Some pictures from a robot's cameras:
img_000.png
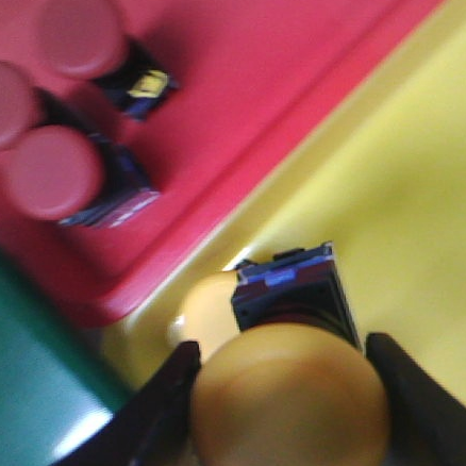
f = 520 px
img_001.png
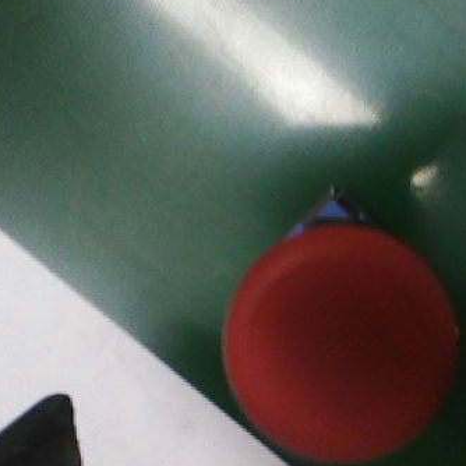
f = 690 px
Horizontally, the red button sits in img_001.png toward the right.
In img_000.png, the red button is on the left.
